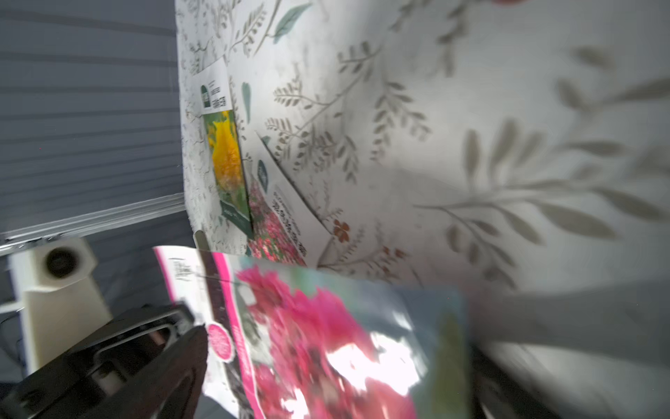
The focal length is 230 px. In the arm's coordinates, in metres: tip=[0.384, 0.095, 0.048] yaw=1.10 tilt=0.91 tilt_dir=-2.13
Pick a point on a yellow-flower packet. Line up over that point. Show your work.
Yellow-flower packet: pixel (226, 163)
Spot straight below the gripper: (387, 295)
Gap right in the picture ≈ -0.237 m
Gap up in the picture ≈ 0.018 m
Picture right, in the arm's axes = (cos(yaw), sin(yaw)) = (cos(1.10), sin(1.10)) = (0.454, 0.891)
Picture up, in the arm's axes = (-sin(yaw), cos(yaw)) = (-0.891, 0.454)
Move = gap right × picture right + gap up × picture up = -0.237 × (0.454, 0.891) + 0.018 × (-0.891, 0.454) = (-0.124, -0.203) m
Goal = tip + move = (0.384, 0.095) + (-0.124, -0.203) = (0.260, -0.108) m
Distance to move = √((-0.124)² + (-0.203)²) = 0.238 m
Lined up to begin with (within 0.02 m)? 0.238 ≥ 0.02, so no
